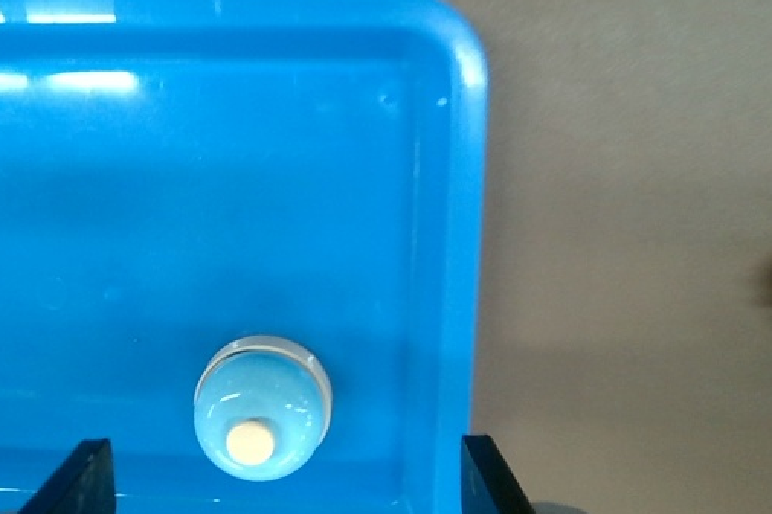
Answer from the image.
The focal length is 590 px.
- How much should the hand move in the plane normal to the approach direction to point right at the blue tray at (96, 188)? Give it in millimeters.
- Left: 93mm, up: 67mm
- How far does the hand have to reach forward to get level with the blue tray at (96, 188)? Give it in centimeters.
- About 11.6cm
